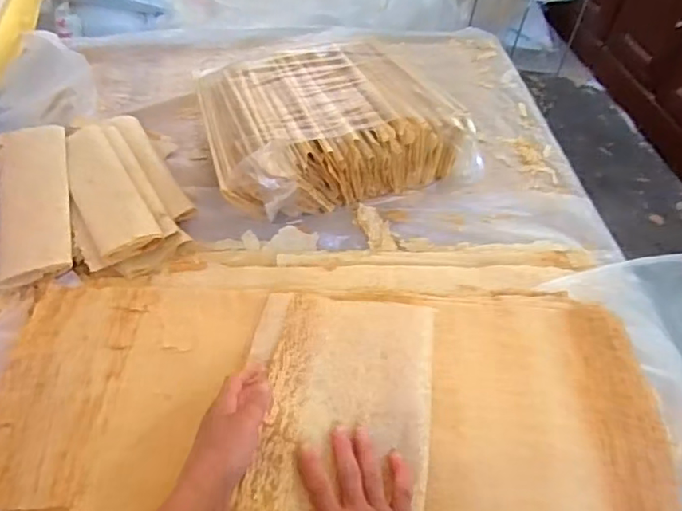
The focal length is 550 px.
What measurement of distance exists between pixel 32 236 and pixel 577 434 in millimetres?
709

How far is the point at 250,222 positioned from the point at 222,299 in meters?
0.16

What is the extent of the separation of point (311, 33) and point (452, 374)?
813 mm

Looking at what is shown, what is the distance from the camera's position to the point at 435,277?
2.410 ft

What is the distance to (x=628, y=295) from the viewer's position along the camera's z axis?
0.77 m

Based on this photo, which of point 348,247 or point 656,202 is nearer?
point 348,247

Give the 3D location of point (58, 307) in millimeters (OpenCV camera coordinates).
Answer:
(-337, 62, 645)

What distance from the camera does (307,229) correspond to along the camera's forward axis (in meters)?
0.80

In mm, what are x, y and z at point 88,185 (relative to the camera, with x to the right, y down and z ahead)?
(-364, -101, 778)

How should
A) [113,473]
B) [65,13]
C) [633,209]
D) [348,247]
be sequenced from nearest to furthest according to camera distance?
1. [113,473]
2. [348,247]
3. [633,209]
4. [65,13]

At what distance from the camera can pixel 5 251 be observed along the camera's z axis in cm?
71.1

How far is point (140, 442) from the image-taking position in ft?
1.85

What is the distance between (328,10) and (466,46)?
73.5cm

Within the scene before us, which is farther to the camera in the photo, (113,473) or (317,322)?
(317,322)

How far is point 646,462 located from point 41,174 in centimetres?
84.7

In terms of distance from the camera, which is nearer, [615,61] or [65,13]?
[65,13]

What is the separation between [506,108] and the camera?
3.422 ft

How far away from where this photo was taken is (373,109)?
829 mm

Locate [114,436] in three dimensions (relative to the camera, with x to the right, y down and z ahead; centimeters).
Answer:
(-23.2, 18.5, 56.0)

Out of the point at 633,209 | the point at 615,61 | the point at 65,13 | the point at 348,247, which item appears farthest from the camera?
the point at 615,61

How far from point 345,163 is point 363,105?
0.352 ft

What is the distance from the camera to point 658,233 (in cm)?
150.7

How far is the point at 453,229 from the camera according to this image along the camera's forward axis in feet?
2.73
